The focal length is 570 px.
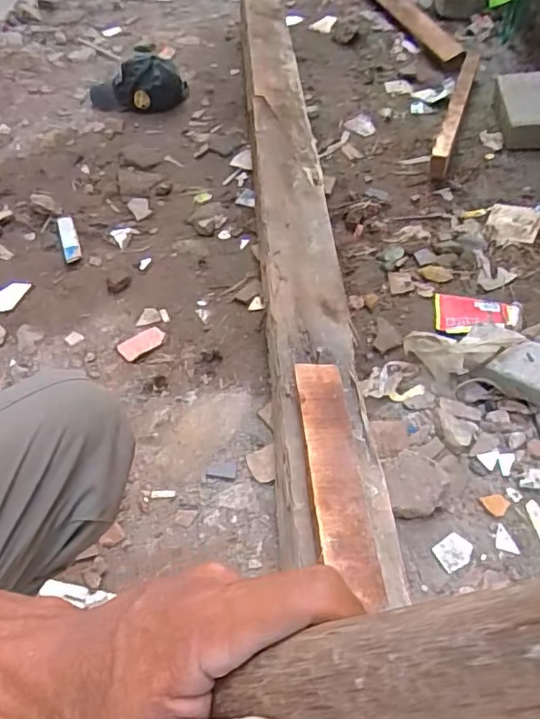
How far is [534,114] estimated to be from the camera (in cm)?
123.9

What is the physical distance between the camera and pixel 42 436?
1.441ft

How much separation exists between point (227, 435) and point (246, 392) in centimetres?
8.4

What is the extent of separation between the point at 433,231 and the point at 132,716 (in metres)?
1.05

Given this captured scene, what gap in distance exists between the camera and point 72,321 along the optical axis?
99.7cm

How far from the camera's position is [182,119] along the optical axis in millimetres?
1498

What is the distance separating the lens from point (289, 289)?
861 millimetres

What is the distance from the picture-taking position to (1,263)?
1147 mm

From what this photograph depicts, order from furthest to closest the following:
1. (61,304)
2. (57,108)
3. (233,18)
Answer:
(233,18) → (57,108) → (61,304)

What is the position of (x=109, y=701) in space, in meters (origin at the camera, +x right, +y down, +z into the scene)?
(-0.051, 0.110, 0.182)

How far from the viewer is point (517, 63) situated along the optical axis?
5.009 feet

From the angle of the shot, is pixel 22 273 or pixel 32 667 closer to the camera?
pixel 32 667

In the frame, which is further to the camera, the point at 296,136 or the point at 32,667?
the point at 296,136

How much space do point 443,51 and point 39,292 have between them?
1401 millimetres

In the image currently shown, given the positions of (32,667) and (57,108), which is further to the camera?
(57,108)

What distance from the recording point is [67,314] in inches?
39.79

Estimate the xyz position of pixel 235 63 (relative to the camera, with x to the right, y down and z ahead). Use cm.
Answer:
(-10.6, -89.8, 172.3)

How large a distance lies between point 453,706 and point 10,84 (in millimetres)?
2036

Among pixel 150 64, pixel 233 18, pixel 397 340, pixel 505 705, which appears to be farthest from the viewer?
pixel 233 18

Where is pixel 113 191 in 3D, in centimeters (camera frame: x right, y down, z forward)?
(-35.9, -38.7, 130.1)

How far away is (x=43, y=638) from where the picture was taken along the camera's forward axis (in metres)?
0.22

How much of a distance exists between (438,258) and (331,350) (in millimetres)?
391

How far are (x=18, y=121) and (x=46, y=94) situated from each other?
16.7cm
